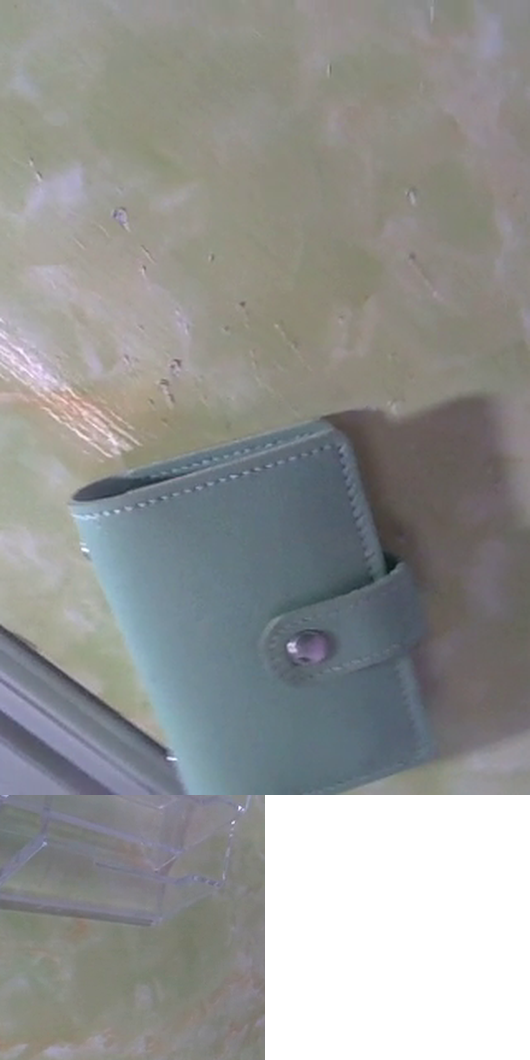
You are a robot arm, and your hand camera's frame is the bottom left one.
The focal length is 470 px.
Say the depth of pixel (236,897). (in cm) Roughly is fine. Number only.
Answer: 32
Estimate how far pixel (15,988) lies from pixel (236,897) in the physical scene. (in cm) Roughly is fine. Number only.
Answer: 17
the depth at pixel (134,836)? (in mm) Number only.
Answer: 251
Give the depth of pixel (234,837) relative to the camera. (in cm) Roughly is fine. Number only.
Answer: 32
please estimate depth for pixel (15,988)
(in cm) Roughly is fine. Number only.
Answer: 20
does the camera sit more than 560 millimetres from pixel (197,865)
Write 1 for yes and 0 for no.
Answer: 0
